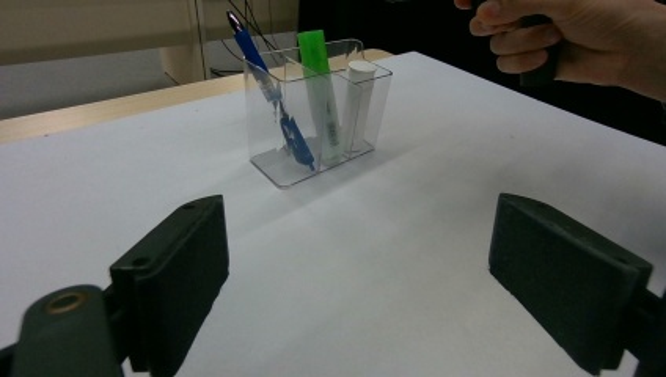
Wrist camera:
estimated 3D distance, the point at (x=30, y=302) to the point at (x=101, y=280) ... 1.4 inches.
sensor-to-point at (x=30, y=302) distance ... 8.0 inches.
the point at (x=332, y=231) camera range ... 10.8 inches.
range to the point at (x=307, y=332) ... 8.1 inches.
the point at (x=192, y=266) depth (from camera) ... 3.1 inches.
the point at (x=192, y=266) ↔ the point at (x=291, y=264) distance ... 6.7 inches.
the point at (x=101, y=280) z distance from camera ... 8.6 inches.
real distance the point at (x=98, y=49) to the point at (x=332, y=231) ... 63.2 inches.
